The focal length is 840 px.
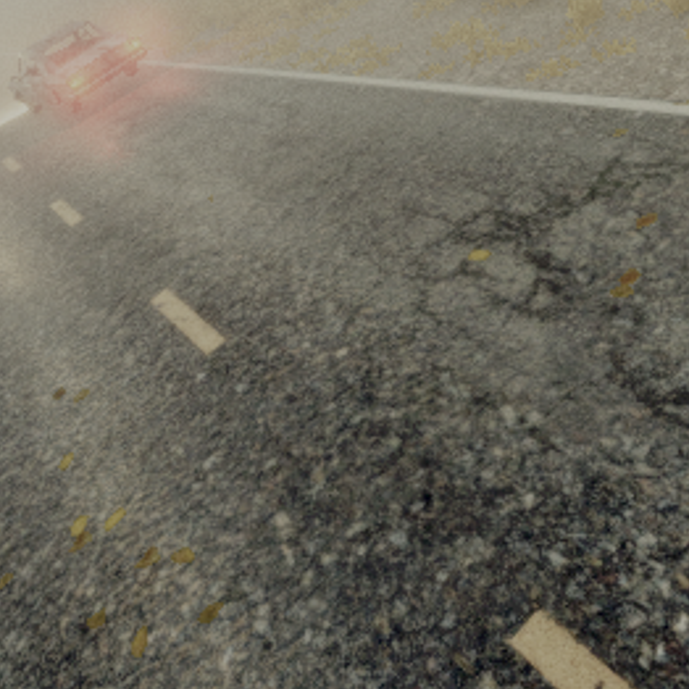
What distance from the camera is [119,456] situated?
5946 millimetres

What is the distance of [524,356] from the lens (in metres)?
4.67

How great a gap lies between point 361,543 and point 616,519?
48.6 inches

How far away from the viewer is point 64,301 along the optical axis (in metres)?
8.65

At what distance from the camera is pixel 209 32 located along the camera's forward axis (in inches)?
719

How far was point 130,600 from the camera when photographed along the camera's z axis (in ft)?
15.8

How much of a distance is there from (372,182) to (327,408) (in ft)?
9.45

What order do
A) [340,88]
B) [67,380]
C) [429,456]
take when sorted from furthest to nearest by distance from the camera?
1. [340,88]
2. [67,380]
3. [429,456]

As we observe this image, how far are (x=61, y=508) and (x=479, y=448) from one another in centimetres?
294

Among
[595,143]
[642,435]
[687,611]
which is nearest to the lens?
[687,611]

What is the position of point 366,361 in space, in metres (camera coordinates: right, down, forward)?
(0.15, 0.06, 5.34)

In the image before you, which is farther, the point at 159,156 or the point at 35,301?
the point at 159,156

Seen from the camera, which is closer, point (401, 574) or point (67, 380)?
point (401, 574)

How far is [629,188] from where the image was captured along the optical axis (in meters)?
5.45

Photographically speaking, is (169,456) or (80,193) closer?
(169,456)

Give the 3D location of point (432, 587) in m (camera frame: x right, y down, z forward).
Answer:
(0.39, 1.00, 3.88)

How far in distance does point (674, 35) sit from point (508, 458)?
5.13m

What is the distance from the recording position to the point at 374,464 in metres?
4.62

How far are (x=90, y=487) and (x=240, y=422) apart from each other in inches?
44.1

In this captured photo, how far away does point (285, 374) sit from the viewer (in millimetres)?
5676

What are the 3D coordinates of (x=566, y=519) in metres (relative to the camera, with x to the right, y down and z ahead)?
(0.96, 0.71, 3.77)

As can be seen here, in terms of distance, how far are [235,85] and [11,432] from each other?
289 inches
